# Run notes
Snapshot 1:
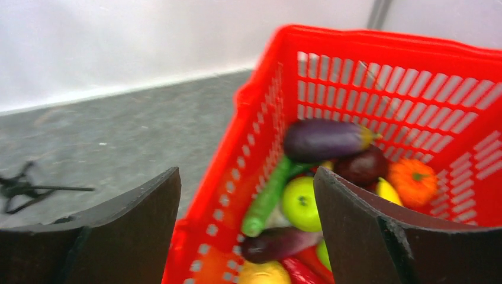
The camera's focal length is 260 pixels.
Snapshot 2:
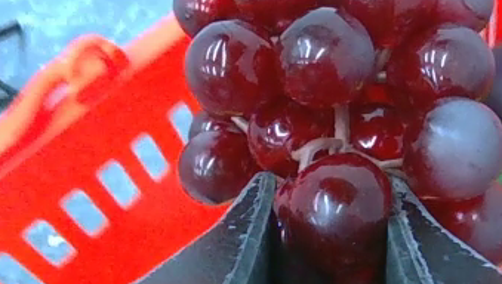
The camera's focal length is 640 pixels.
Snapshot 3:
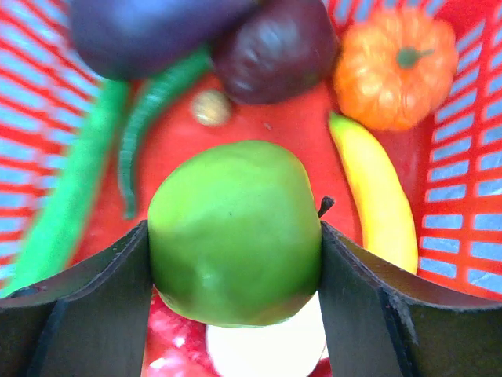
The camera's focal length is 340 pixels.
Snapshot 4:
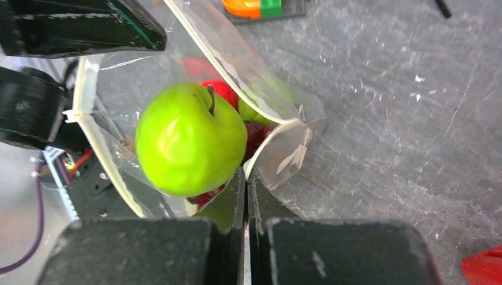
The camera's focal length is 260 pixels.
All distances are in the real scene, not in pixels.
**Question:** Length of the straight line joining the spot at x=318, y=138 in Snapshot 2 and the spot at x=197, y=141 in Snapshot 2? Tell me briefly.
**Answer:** 3.8 cm or so.

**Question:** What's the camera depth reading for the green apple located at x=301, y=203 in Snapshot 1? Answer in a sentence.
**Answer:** The green apple located at x=301, y=203 in Snapshot 1 sits about 33.9 cm away.

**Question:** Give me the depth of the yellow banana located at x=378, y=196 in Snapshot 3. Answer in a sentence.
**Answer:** That's 22.4 cm.

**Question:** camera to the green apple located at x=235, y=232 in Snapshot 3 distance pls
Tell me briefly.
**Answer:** Looks like 11.1 cm.

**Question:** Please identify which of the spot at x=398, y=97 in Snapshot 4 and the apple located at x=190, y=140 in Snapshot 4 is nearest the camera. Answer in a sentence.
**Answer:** The apple located at x=190, y=140 in Snapshot 4 is nearer.

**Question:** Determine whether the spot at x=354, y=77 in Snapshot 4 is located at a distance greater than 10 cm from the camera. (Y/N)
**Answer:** Y

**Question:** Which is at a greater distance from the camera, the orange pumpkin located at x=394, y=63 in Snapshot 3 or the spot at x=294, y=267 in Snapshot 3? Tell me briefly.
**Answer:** Probably the orange pumpkin located at x=394, y=63 in Snapshot 3.

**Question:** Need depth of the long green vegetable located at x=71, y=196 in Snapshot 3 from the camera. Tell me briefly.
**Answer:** Estimated at 21.1 cm.

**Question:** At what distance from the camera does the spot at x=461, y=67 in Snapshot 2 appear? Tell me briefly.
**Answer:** About 13.1 cm from the camera.

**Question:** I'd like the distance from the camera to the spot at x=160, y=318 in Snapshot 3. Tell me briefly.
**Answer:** Maybe 23.4 cm.

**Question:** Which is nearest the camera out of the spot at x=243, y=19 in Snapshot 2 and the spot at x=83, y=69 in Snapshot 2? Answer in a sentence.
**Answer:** The spot at x=243, y=19 in Snapshot 2 is closer to the camera.

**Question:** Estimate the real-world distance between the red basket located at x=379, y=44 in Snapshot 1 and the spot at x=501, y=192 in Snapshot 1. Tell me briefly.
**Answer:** About 22.5 cm, straight-line.

